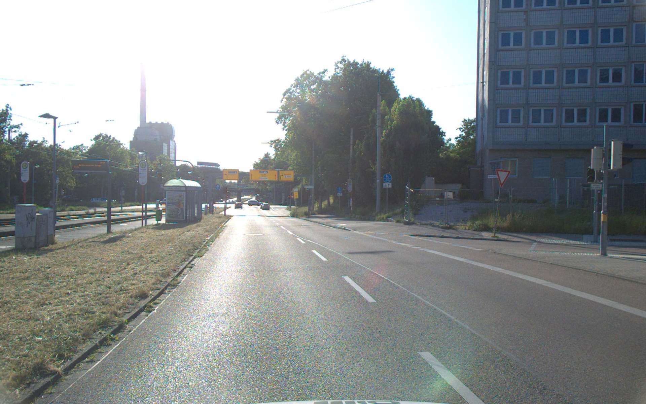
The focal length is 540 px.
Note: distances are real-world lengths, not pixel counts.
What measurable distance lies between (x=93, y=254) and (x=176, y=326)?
32.1 feet

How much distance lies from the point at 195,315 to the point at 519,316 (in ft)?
14.1

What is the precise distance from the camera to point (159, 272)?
10.9 metres

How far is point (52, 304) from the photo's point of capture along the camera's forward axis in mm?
7921

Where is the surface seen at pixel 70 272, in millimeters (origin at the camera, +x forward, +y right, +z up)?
(11403, -5409, -1474)

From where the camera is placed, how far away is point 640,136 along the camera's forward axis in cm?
3872

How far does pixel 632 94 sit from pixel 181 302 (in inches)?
1566

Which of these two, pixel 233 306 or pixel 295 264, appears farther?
pixel 295 264

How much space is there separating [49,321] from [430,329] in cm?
458

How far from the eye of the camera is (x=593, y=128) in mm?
39304

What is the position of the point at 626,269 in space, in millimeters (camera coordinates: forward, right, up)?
(11108, 6110, -1375)

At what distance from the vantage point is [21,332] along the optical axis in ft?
19.4

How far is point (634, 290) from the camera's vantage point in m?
8.87

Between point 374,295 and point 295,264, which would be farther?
point 295,264

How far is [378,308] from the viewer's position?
25.5ft

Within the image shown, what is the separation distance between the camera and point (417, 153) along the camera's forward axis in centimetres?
4405

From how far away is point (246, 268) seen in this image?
12.6 metres

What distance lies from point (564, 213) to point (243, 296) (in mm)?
22420

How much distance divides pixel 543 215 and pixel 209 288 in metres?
22.1

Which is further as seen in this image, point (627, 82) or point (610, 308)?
point (627, 82)

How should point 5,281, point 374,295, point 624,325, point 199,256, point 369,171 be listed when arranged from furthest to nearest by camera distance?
point 369,171, point 199,256, point 5,281, point 374,295, point 624,325

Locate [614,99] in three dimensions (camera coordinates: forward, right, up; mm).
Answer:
(39050, 20609, 6808)

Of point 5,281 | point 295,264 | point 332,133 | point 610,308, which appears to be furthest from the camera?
point 332,133
